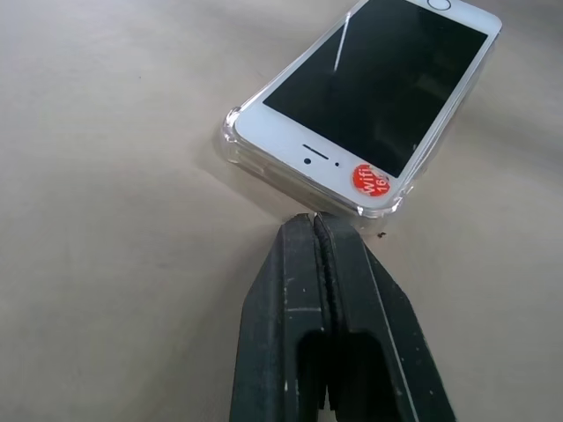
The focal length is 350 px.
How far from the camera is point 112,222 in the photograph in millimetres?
99

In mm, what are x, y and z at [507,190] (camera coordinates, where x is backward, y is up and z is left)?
(-119, 7, -78)

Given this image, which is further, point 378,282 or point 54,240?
point 54,240

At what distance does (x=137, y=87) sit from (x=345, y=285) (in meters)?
0.11

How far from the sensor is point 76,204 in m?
0.10

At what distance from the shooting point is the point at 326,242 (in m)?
0.08

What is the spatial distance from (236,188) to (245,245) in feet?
0.07

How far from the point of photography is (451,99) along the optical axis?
0.411 feet

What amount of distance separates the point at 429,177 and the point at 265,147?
59 millimetres

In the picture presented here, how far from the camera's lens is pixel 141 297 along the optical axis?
0.290 feet

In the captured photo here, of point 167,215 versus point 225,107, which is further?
point 225,107

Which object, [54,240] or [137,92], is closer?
[54,240]

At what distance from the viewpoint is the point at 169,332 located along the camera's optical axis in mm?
84

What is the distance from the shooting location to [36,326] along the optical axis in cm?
8.3

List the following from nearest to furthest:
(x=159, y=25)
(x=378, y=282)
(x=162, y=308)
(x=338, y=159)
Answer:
(x=378, y=282) < (x=162, y=308) < (x=338, y=159) < (x=159, y=25)

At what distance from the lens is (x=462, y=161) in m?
0.12

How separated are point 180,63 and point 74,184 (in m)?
0.06

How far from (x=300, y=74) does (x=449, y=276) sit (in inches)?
3.33

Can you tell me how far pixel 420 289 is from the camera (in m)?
0.10

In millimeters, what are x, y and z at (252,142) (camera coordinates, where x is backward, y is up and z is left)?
(-108, 21, 9)

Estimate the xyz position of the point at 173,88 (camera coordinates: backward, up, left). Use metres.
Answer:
(-0.128, 0.045, 0.040)

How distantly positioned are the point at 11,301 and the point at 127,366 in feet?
0.11

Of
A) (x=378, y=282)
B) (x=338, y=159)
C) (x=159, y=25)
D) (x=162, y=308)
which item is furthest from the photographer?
(x=159, y=25)
